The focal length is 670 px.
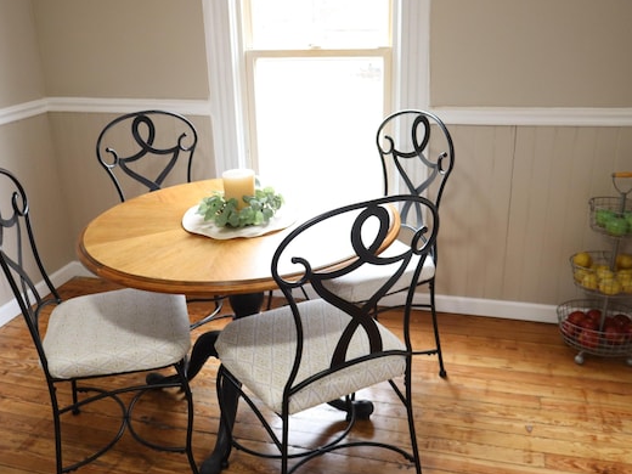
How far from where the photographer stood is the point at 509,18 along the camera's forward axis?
102 inches

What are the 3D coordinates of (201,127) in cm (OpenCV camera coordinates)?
(-54, -51, 310)

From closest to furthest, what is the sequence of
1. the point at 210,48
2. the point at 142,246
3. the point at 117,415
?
the point at 142,246 → the point at 117,415 → the point at 210,48

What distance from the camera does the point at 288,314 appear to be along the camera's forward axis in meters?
2.04

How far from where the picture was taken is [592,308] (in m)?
2.90

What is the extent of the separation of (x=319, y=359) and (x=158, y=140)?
1.76m

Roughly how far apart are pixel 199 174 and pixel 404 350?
165 cm

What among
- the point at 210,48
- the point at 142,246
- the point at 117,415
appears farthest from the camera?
the point at 210,48

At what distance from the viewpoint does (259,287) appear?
1719mm

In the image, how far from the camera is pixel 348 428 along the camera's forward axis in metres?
2.18

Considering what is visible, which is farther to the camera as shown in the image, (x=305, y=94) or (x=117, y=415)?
(x=305, y=94)

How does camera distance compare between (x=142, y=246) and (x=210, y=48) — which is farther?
(x=210, y=48)

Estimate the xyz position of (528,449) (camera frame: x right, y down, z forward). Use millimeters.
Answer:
(691, 691, 2193)

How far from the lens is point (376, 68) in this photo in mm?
2868

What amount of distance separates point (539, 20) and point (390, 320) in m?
1.40

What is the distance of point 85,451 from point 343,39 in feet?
6.26

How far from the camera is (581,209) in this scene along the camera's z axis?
280 centimetres

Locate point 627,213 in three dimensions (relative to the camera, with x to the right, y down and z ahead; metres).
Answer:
(1.19, -0.09, 2.58)

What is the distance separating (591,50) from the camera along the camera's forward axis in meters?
2.57

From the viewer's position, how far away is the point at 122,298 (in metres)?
2.20

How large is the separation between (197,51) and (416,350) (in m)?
1.63

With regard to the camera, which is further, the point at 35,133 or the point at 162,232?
the point at 35,133

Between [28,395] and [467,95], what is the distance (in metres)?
2.10
